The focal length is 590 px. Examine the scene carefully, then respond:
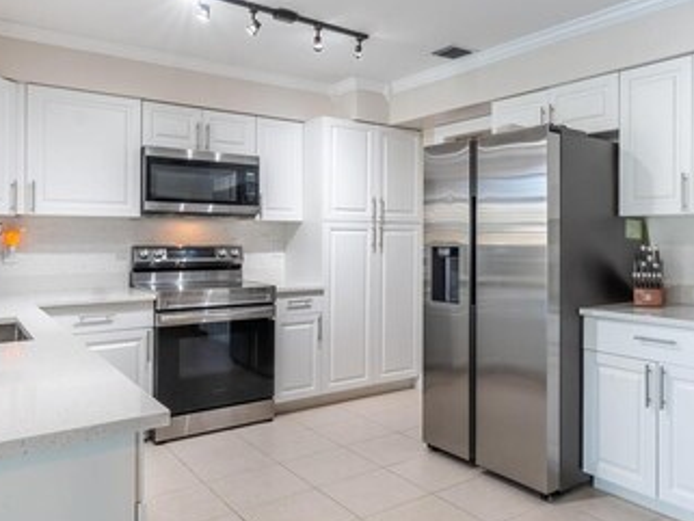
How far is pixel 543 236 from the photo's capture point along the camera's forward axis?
280 cm

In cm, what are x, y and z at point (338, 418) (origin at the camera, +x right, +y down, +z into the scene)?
(-3, 110, 424)

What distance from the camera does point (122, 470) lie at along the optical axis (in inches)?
51.4

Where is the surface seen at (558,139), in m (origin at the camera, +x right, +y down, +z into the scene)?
(1.06, -0.60, 2.78)

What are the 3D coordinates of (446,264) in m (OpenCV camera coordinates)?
(0.60, 0.02, 3.43)

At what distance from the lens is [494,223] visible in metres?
3.07

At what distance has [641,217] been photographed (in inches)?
122

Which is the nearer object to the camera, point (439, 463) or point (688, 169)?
point (688, 169)

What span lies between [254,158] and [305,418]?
6.19 feet

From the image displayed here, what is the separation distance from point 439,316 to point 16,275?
8.66ft

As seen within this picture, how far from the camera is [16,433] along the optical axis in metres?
1.18

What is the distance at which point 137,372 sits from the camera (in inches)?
149

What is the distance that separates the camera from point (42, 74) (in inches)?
149

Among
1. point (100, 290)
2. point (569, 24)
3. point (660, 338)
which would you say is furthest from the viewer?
point (100, 290)

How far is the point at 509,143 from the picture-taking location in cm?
296

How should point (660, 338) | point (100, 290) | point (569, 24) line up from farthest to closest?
1. point (100, 290)
2. point (569, 24)
3. point (660, 338)

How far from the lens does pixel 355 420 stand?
4.18 meters

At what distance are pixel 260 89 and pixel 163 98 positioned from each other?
733 mm

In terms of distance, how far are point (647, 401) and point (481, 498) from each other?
0.94 meters

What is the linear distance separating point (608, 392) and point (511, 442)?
554 millimetres

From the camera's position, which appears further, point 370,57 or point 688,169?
point 370,57

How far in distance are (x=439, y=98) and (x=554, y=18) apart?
47.9 inches

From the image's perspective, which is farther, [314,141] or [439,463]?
[314,141]
